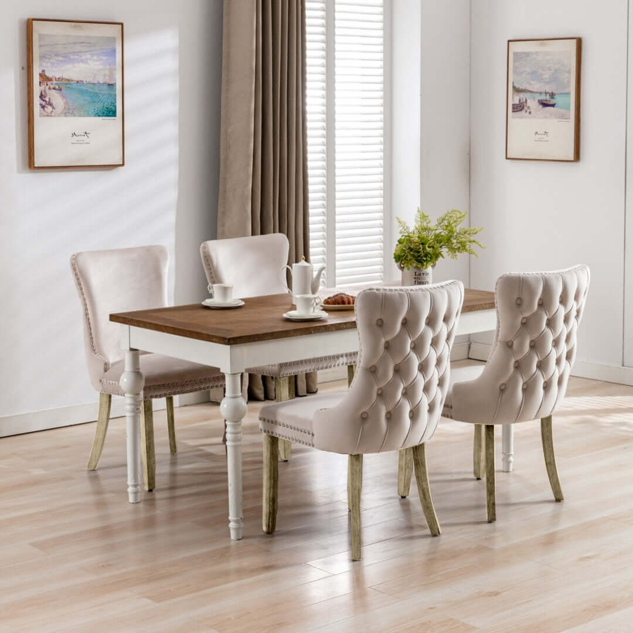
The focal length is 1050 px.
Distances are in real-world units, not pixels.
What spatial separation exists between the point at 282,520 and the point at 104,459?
1144 mm

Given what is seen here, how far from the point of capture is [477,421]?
151 inches

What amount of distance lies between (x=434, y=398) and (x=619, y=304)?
9.44ft

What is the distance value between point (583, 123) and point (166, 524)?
366 cm

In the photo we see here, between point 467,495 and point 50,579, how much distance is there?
1.67 metres

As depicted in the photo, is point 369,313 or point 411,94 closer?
point 369,313

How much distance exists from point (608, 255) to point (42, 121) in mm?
3258

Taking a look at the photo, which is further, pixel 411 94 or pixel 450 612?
pixel 411 94

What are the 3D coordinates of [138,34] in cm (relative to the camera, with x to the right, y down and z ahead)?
(-90, -142, 530)

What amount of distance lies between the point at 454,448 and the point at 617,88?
246 cm

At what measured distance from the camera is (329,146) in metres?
6.27

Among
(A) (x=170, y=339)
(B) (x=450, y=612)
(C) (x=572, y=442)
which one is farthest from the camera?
(C) (x=572, y=442)

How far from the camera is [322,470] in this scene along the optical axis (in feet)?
14.8

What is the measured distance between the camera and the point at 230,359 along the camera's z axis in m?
3.53

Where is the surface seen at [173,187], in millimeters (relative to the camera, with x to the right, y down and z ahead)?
(-755, -680, 5547)

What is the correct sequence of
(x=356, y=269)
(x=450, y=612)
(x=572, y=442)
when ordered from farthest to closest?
(x=356, y=269), (x=572, y=442), (x=450, y=612)

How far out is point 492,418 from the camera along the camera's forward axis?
3.81m

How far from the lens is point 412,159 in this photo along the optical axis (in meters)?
6.58

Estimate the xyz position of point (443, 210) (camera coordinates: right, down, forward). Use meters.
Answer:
(0.81, -0.68, 6.73)

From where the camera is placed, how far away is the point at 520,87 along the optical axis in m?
6.45

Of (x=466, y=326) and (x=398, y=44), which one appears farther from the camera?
(x=398, y=44)

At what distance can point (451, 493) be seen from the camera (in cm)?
420

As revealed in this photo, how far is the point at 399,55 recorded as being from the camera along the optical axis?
6.58m
